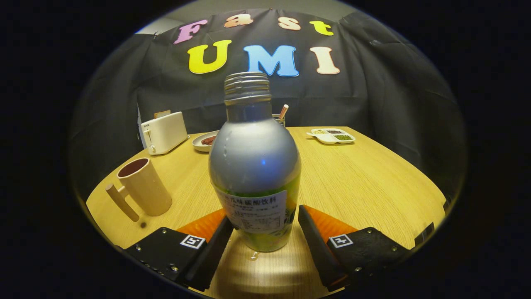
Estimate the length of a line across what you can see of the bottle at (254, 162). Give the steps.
Physical size ≈ 5.8 cm
Opposite edges: (209, 162), (300, 162)
Size in the image = 300 - 209 = 91 px
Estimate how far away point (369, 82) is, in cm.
54.5
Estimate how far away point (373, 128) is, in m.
0.62
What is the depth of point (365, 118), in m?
0.67
